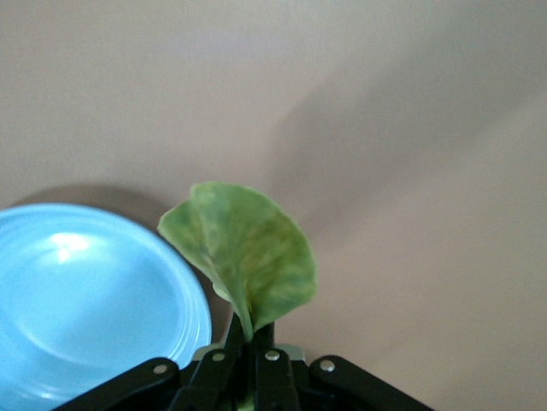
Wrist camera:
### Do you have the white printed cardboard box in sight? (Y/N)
N

### Locate the lettuce with one point. Answer skip if you can't see it.
(244, 248)

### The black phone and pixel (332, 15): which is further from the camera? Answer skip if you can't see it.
skip

### Pixel (303, 153) is how far from the camera? Report lengths in centimeters.
23.9

